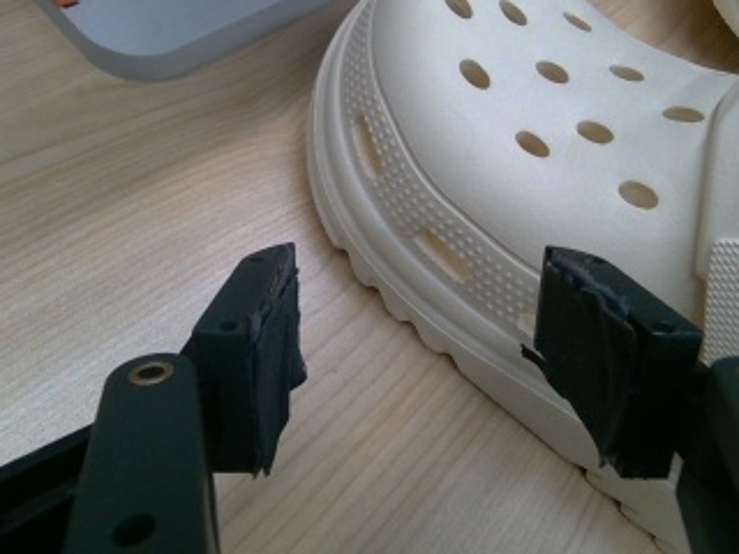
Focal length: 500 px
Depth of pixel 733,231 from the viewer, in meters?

0.117 m.

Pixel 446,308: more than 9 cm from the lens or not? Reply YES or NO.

YES.

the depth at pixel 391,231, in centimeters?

15.1 cm.

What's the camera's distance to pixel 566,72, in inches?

5.8 in.

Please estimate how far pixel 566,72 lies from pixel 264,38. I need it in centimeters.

11.6 cm.

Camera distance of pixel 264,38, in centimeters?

19.6 cm.

